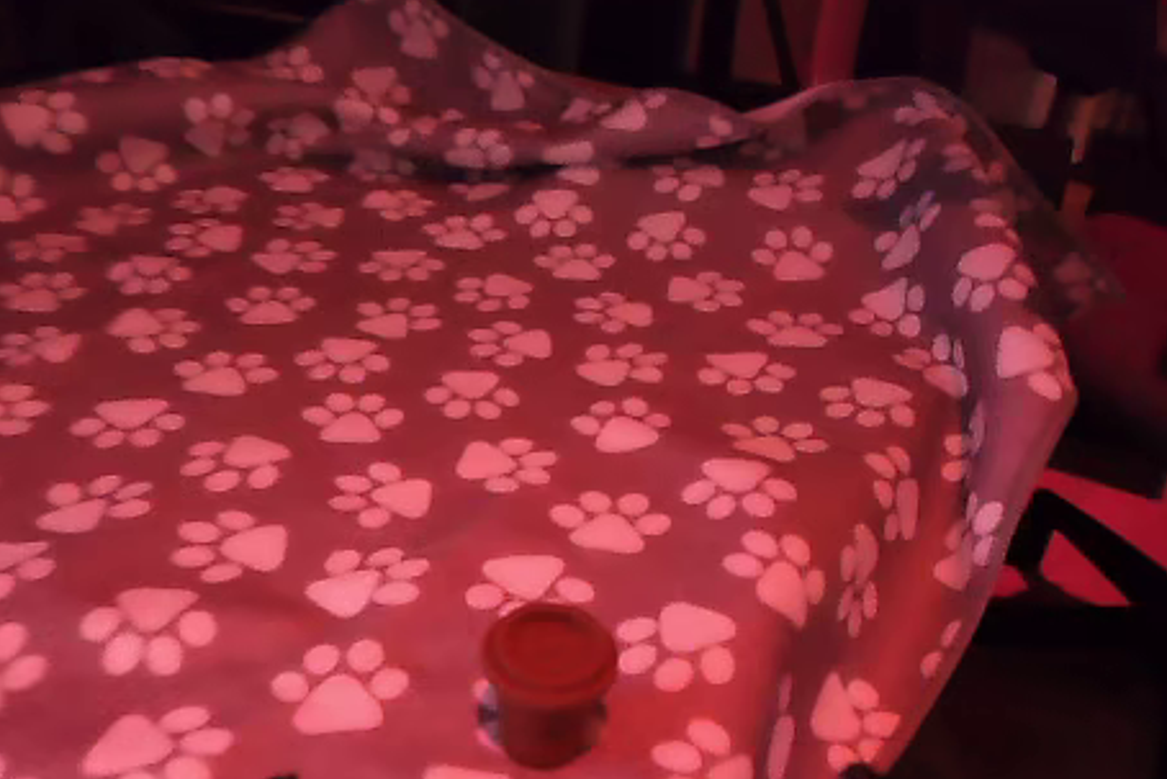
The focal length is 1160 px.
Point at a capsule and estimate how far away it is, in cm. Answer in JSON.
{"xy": [548, 680], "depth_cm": 24.9}
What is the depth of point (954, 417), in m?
0.40
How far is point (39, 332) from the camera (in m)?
0.42
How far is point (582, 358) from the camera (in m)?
0.42
